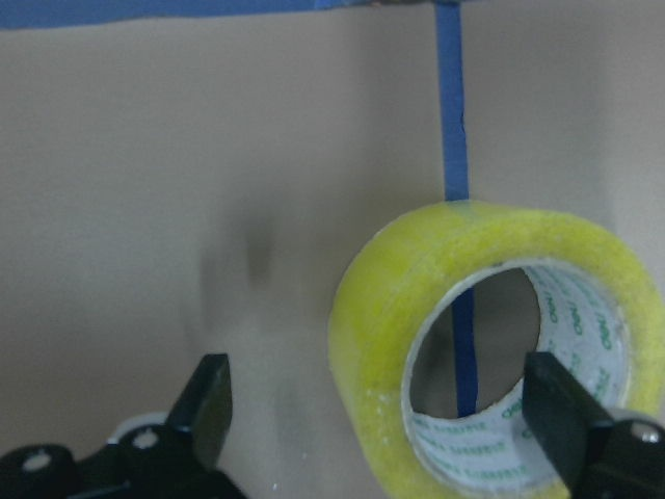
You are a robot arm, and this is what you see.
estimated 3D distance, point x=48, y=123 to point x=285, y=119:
6.9 centimetres
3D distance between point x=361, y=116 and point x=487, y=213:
5.3 centimetres
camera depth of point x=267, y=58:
14.9 centimetres
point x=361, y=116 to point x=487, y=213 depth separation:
2.2 centimetres
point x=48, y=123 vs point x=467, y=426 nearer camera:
Point x=48, y=123
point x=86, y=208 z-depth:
14.3 centimetres
